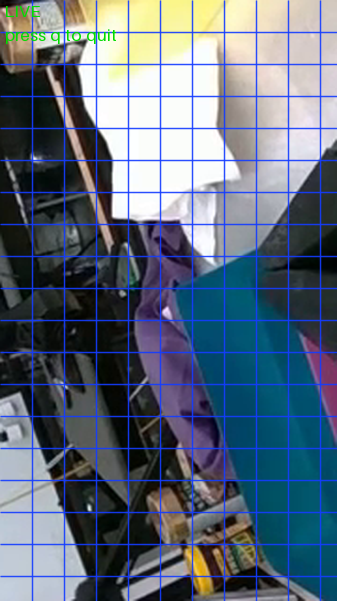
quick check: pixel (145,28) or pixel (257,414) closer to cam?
Going with pixel (145,28).
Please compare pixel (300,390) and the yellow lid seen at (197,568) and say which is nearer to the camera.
It looks like pixel (300,390) is nearer.
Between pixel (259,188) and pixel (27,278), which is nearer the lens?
Pixel (259,188) sits closer.
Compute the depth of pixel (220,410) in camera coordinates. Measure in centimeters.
Approximately 53.2 cm.
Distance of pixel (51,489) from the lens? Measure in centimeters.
328.7 cm from the camera.
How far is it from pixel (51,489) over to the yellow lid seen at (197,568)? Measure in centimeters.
Just about 286.7 cm.
